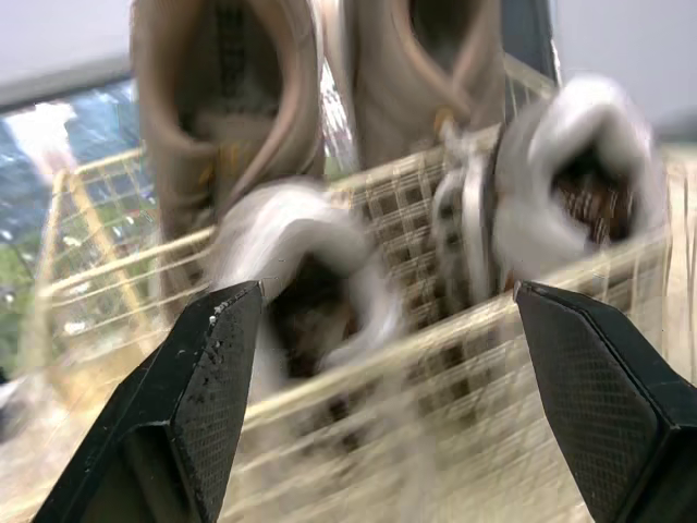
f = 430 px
The scene depth at the point at column 281, row 121 is 16.7 centimetres.
Ranking the point at column 456, row 158 and the point at column 555, row 426 by depth, the farther comes out as the point at column 456, row 158.
Between the point at column 555, row 426 and the point at column 191, row 315, the distance is 7.5 centimetres.
